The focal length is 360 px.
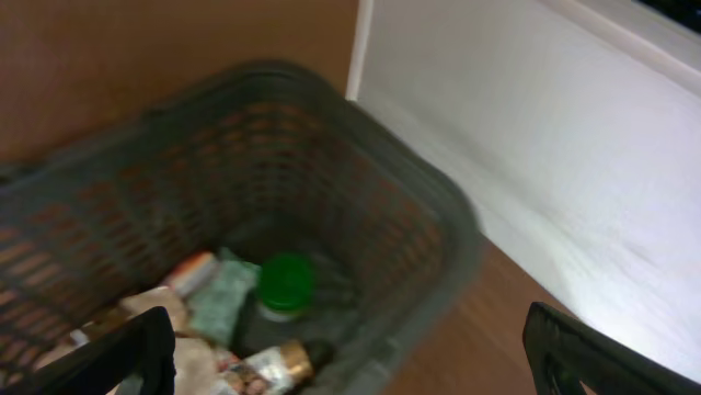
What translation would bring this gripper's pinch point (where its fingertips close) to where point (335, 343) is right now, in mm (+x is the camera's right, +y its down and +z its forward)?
(-19, 157, 373)

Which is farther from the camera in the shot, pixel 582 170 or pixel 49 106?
pixel 582 170

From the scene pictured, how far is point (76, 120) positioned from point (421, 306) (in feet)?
1.401

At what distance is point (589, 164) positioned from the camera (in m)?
0.468

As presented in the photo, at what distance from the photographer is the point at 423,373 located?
19.86 inches

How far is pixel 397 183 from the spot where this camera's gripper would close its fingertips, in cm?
26.7

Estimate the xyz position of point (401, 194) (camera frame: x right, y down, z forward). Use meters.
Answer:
(0.051, -0.004, 0.359)

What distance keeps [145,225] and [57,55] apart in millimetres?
189

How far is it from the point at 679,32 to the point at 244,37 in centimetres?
50.1

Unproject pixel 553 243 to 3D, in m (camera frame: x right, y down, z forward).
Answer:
(0.328, 0.071, 0.571)

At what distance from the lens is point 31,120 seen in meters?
0.372

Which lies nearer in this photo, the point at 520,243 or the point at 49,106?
the point at 49,106

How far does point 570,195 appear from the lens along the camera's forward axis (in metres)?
0.510

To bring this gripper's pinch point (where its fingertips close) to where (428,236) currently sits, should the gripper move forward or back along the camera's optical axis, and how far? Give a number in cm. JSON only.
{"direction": "forward", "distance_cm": 25.8}

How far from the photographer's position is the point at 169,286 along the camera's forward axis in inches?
17.22

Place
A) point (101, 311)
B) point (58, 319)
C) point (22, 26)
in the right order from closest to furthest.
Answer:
point (22, 26), point (58, 319), point (101, 311)

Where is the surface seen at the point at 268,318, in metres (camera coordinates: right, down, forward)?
(-0.108, 0.158, 0.468)

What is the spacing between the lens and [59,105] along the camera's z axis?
0.382 m

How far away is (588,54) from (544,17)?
0.221 feet

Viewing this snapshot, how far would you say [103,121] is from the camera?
0.425 metres

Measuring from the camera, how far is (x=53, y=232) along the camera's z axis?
31.4 cm

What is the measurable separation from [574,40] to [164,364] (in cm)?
49.9

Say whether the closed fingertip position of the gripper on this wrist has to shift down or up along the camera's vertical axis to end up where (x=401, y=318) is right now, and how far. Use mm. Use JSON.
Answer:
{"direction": "down", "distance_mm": 57}

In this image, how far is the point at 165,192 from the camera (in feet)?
1.262

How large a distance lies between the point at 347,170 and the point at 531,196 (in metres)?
0.327

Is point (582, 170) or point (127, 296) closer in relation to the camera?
point (127, 296)

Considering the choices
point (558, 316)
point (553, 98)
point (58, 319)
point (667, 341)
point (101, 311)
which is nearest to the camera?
point (558, 316)
